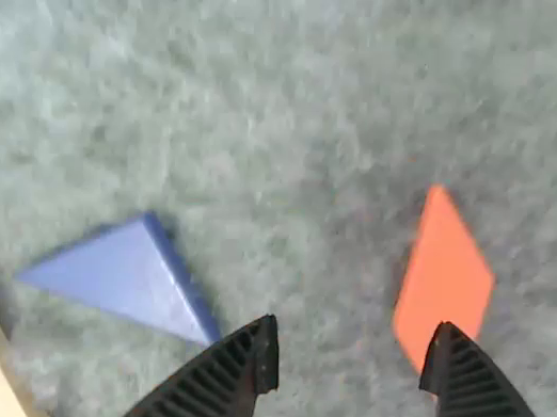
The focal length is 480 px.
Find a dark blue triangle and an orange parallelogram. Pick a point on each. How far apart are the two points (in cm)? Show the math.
Dark blue triangle: pixel (125, 275), depth ≈ 14.6 cm
Orange parallelogram: pixel (444, 279), depth ≈ 15.1 cm
Gap in the image plane ≈ 9.8 cm
Depth gap = 15.1 − 14.6 = 0.5 cm
Straight-line distance = √(gap in the image plane² + depth gap²) = √(9.8² + 0.5²) = 9.8 cm
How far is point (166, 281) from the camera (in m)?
0.147
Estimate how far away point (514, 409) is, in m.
0.093
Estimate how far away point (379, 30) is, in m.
0.148
